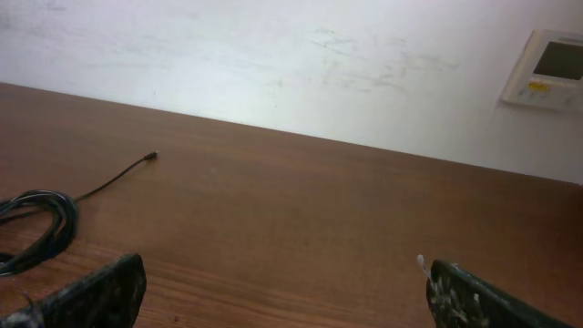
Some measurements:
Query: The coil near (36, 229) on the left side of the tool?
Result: Yes.
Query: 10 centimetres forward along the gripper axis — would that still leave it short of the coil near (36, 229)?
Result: Yes.
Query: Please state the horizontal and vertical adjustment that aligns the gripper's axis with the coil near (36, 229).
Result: Left 27.0 centimetres, down 12.3 centimetres.
